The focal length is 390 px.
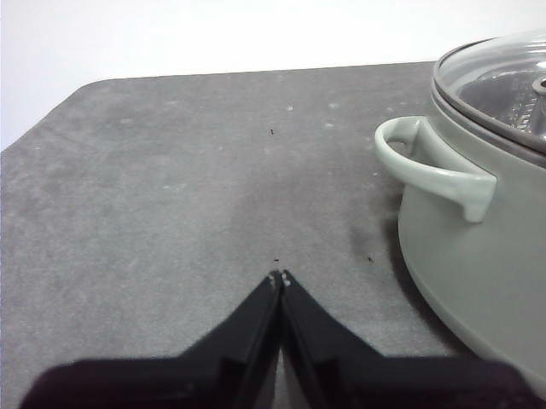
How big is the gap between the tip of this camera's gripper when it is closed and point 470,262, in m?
0.12

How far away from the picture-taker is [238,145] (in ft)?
1.58

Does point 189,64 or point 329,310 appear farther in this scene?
point 189,64

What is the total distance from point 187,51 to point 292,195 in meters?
0.47

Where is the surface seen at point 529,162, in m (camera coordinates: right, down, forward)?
(0.100, -0.017, 0.155)

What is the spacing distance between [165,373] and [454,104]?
0.631 ft

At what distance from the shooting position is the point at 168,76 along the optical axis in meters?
0.73

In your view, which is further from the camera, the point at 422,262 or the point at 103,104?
the point at 103,104

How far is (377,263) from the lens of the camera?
0.986 feet

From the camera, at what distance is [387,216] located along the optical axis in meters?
0.35

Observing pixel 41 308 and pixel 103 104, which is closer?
pixel 41 308

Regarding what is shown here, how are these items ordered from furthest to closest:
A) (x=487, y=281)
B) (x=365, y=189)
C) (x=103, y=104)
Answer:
(x=103, y=104) → (x=365, y=189) → (x=487, y=281)

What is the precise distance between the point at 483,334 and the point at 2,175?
19.47 inches

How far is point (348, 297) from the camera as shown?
10.81 inches

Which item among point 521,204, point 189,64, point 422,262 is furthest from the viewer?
point 189,64

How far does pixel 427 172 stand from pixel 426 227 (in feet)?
0.19

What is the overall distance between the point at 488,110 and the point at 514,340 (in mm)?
161

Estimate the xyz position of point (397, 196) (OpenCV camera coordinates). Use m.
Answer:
(0.114, -0.008, 0.372)

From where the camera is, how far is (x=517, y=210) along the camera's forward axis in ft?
0.54

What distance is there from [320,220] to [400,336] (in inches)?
5.11

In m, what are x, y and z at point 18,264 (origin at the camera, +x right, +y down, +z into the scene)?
(-0.214, 0.049, 0.319)

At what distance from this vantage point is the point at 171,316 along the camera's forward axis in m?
0.27

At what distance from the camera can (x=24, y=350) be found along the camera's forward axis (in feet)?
0.82

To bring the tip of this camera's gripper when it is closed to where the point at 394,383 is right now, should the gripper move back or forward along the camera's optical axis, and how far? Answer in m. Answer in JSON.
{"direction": "back", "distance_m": 0.071}

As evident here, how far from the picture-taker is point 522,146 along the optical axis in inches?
6.25

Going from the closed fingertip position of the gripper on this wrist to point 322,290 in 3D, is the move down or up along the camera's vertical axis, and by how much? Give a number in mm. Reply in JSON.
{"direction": "down", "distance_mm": 33}

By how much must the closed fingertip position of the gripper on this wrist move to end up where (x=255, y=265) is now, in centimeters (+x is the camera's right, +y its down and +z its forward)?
(-2.0, 1.8, 18.2)
